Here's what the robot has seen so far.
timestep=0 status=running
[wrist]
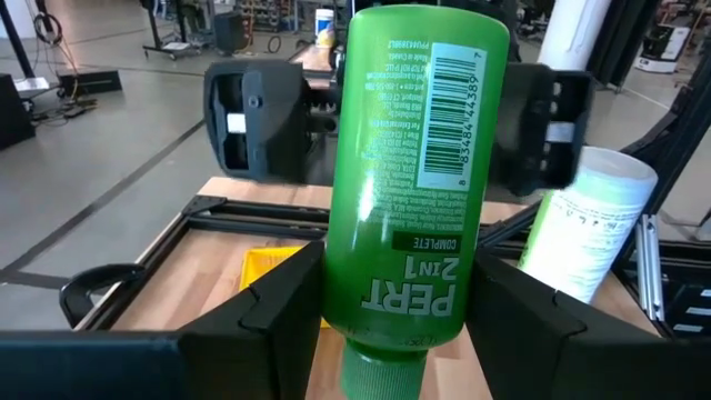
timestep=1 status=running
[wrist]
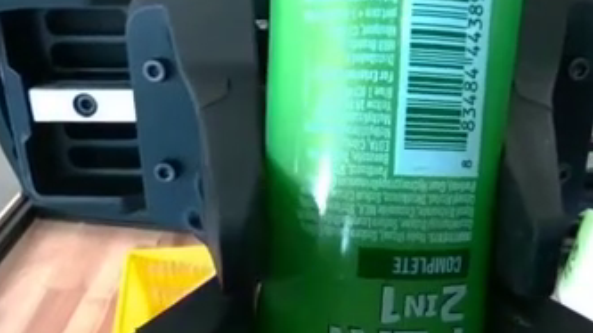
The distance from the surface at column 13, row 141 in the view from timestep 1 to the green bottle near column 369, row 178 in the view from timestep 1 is 0.12 m.
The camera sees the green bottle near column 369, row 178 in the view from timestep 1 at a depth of 0.08 m.
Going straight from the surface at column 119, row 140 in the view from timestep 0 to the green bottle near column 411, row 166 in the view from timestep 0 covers 3.46 m.
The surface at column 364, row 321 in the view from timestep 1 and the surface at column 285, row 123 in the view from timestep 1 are 0.03 m apart.
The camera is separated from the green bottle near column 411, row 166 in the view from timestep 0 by 0.08 m.
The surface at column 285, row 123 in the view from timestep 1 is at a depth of 0.09 m.
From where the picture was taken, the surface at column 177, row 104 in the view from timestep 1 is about 0.14 m away.
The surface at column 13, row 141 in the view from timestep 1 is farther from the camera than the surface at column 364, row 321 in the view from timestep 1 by 0.07 m.
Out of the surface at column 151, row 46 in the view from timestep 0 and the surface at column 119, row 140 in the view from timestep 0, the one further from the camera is the surface at column 151, row 46 in the view from timestep 0.
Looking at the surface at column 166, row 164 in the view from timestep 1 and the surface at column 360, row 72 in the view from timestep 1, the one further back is the surface at column 166, row 164 in the view from timestep 1.
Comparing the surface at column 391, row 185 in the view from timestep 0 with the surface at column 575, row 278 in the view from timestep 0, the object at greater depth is the surface at column 575, row 278 in the view from timestep 0.
